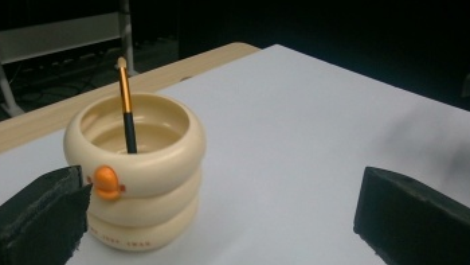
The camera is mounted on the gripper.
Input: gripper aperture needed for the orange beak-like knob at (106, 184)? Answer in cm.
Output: 1.5 centimetres
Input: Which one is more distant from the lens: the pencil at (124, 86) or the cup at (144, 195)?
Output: The pencil
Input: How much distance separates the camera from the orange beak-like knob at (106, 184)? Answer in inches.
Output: 7.2 inches
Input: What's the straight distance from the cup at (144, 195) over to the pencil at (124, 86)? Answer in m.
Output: 0.097 metres
